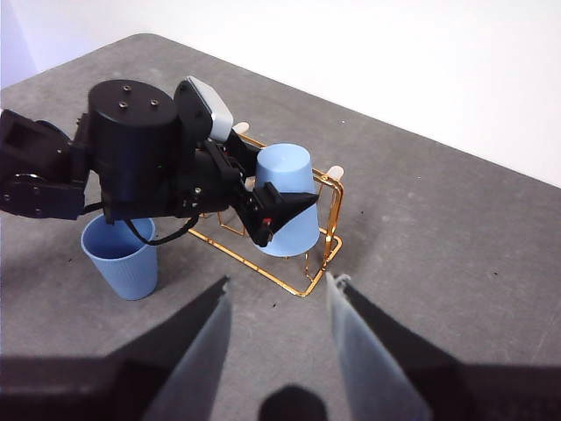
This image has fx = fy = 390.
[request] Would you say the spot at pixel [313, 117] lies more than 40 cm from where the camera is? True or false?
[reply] true
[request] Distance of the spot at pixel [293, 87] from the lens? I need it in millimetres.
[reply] 939 mm
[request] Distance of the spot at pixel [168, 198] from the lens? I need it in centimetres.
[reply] 33.5 cm
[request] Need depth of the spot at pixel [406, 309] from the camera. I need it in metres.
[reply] 0.555 m
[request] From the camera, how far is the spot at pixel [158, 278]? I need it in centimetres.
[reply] 55.5 cm
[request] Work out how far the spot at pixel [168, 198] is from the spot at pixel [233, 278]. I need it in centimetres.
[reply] 25.6 cm
